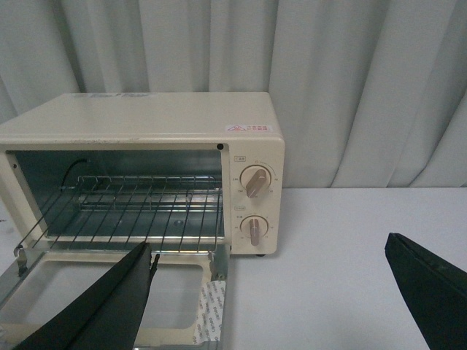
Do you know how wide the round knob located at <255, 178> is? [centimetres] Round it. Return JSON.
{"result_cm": 3}
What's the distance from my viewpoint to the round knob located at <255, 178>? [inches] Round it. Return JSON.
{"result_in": 13}
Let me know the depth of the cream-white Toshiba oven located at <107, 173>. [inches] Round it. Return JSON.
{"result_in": 21}
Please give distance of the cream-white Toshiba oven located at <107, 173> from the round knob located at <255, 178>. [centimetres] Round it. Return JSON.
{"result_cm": 32}
